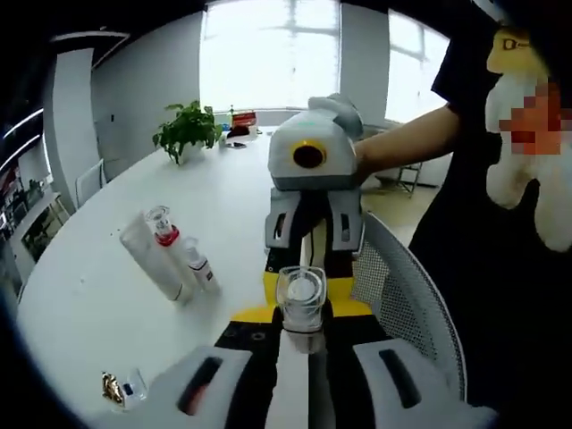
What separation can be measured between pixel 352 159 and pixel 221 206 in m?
0.49

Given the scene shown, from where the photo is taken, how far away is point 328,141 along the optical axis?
13.1 cm

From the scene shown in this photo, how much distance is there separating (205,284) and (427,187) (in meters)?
3.38

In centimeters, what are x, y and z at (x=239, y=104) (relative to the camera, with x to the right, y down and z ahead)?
(-66.1, -140.6, 207.1)

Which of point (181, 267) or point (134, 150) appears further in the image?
point (134, 150)

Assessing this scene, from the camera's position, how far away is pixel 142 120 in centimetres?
190.7

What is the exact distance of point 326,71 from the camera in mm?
1827

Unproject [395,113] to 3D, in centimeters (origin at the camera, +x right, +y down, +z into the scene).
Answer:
(146.0, -140.0, 206.1)

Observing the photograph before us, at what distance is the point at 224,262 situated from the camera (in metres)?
0.38

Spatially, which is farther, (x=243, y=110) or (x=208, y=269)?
(x=243, y=110)

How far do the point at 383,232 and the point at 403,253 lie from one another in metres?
0.04

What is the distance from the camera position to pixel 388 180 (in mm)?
2503

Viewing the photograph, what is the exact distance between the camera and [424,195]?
7.596ft

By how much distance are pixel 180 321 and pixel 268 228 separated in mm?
264

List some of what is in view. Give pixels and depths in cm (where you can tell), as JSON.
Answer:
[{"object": "small white bottle", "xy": [198, 264], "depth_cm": 25.7}, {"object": "white tube", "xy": [153, 255], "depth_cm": 21.3}, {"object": "small packet", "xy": [121, 389]}, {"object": "red-collared clear bottle", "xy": [164, 228]}, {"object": "potted plant", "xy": [186, 130], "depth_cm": 77.2}]

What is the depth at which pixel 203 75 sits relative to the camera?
1.77 metres

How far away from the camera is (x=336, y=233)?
5.97 inches

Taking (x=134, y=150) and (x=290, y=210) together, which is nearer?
(x=290, y=210)
